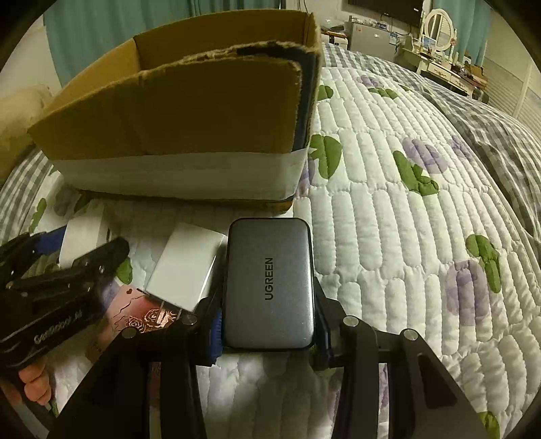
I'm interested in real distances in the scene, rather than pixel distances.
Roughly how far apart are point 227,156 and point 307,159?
0.09 metres

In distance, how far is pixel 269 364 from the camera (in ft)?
0.32

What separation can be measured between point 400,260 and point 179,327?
126mm

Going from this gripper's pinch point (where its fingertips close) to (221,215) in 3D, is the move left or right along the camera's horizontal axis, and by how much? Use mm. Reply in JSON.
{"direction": "left", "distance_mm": 36}

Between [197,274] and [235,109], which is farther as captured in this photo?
[197,274]

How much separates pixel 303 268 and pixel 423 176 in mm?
132

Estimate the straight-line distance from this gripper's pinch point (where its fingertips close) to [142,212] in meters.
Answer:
0.12

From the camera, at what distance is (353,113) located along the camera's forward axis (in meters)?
0.18

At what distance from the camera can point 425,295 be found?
0.10 meters

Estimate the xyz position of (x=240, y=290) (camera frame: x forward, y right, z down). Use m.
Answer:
(0.087, -0.013, 0.028)

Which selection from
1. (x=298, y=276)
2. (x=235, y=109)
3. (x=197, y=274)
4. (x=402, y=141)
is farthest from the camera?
(x=402, y=141)

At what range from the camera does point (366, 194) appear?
136mm

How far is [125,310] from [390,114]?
0.974 ft

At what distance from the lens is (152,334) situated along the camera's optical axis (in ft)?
0.22

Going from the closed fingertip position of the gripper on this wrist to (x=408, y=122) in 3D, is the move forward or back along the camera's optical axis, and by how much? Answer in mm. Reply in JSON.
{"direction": "forward", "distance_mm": 38}

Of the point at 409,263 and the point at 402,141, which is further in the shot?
the point at 402,141

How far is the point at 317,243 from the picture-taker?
130 millimetres

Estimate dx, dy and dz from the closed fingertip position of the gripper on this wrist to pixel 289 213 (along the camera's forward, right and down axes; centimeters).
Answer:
(1.4, 1.2, -4.6)

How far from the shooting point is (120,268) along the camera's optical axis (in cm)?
12.6

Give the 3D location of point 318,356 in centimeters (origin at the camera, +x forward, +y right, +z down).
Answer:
(9.7, 2.6, 7.2)

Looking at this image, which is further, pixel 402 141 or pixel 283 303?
pixel 402 141

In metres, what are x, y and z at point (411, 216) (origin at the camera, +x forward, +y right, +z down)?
(0.121, 0.098, -0.008)

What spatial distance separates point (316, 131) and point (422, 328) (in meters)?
0.18

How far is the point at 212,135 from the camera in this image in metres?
0.08

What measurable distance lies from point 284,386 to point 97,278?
0.425ft

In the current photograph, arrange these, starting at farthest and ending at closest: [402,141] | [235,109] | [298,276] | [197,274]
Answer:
1. [402,141]
2. [197,274]
3. [298,276]
4. [235,109]

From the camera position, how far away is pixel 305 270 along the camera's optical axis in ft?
0.30
